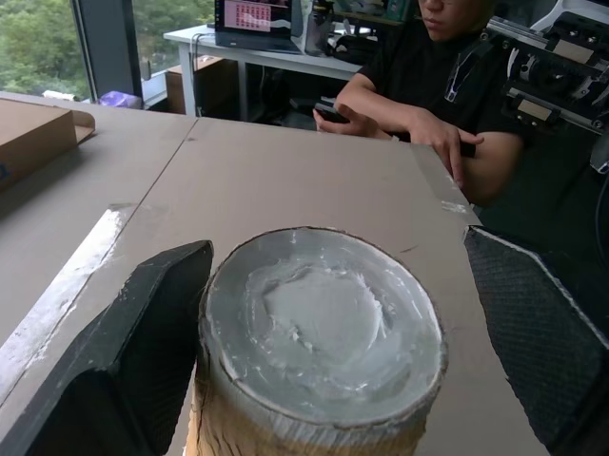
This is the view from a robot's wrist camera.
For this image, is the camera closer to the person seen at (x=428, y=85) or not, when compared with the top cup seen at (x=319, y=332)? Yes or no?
no
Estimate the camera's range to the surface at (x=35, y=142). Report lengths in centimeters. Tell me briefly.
It's 40.0 cm away.
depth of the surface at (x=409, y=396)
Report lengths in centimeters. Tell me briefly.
Looks like 6.3 cm.
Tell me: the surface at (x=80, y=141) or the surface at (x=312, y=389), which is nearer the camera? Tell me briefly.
Pretty sure it's the surface at (x=312, y=389).
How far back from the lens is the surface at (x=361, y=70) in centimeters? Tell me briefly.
Depth: 94.8 cm.
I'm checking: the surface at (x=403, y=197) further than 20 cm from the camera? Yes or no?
yes
